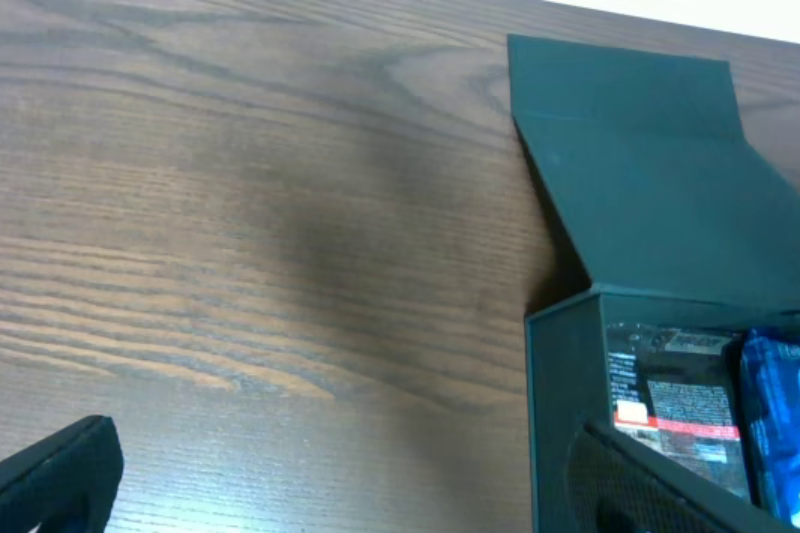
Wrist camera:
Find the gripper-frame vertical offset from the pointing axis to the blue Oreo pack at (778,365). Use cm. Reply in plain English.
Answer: In gripper coordinates, the vertical correction needed to align with the blue Oreo pack at (778,365) is 11.5 centimetres down.
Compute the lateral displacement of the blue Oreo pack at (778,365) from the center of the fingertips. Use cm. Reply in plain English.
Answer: In the left-right direction, the blue Oreo pack at (778,365) is displaced from the claw by 27.6 centimetres right.
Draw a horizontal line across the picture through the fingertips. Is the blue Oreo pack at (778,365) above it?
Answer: Yes.
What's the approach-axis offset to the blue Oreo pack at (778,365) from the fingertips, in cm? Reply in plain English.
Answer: The approach depth from the fingertips to the blue Oreo pack at (778,365) is about 17.7 centimetres.
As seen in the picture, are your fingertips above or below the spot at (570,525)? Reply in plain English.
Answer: In the picture, the fingertips are above the spot at (570,525).
